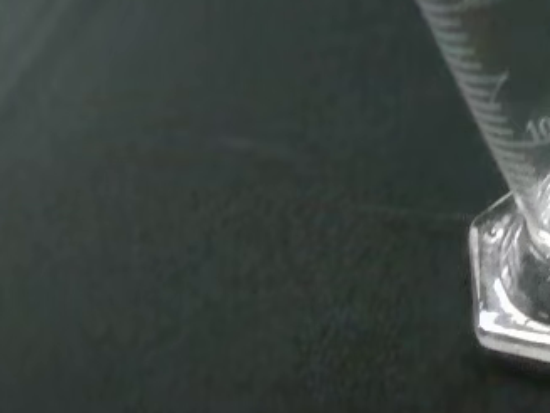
The spot at (252, 187) vs the spot at (339, 400), which is nearer the lens?
the spot at (339, 400)
The spot at (202, 36) vs the spot at (394, 219), which is nearer the lens?
the spot at (394, 219)
The spot at (27, 78) vs the spot at (93, 358), which is nearer the lens?
the spot at (93, 358)
Estimate the distance that separates the spot at (27, 78) and the spot at (121, 135).
3.8 inches
The spot at (394, 219) is how far from the spot at (339, 400)?
2.0 inches
Between the spot at (202, 36) and the spot at (252, 187), how far is it?
4.0 inches
What's the depth to the spot at (121, 135)?
13.7 inches
